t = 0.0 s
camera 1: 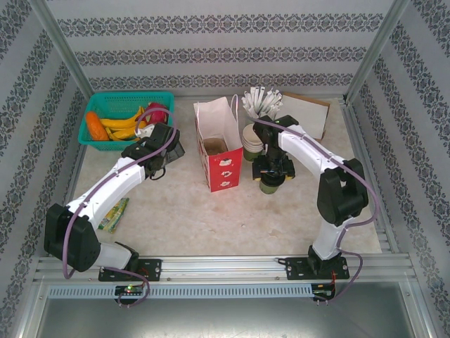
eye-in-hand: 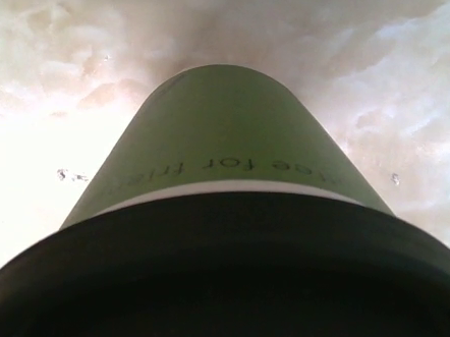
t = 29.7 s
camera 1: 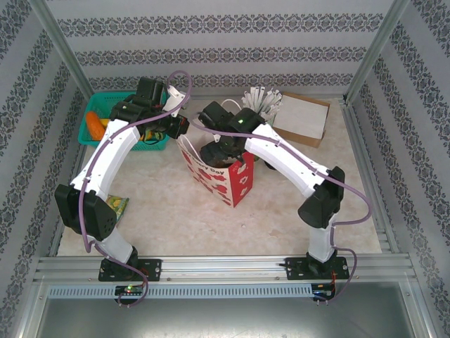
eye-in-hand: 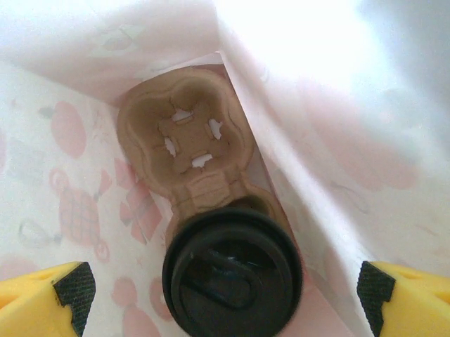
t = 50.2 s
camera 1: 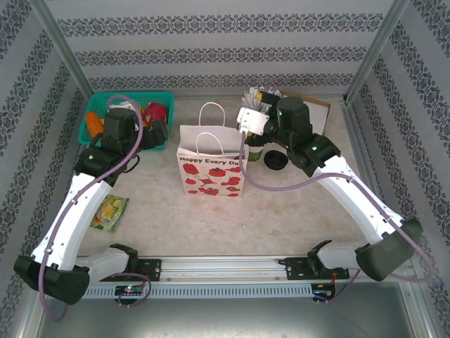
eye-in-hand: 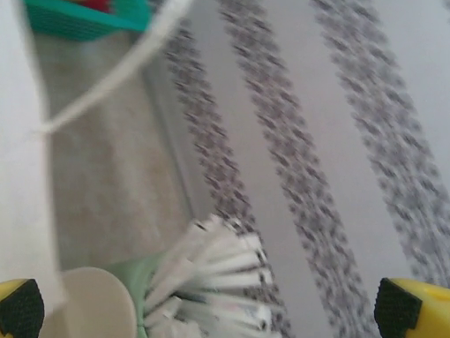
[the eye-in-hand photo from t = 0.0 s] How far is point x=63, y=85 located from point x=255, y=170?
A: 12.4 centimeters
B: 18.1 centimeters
A
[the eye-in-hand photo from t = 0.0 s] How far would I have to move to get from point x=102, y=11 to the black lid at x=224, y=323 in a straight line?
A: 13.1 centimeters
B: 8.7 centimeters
A
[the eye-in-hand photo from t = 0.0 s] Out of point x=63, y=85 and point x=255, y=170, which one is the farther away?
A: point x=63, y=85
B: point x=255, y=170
A
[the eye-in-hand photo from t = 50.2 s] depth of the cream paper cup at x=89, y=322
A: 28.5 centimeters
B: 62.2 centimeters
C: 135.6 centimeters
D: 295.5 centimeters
A
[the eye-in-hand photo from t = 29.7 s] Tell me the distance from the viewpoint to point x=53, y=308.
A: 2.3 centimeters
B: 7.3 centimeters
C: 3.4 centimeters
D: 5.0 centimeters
B
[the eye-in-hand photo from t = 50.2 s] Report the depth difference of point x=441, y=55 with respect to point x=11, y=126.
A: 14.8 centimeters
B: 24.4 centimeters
B
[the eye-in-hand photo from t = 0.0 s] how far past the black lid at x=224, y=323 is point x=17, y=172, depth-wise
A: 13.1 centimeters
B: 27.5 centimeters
A
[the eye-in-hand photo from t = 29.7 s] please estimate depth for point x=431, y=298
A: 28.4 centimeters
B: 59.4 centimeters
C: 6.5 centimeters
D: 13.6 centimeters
C
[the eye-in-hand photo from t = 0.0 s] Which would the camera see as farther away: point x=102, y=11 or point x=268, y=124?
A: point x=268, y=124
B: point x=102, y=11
B
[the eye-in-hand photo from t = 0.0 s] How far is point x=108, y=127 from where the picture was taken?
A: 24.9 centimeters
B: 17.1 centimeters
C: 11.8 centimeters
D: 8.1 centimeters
B
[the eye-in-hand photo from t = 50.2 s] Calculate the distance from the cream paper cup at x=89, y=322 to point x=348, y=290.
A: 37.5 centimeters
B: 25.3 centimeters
A
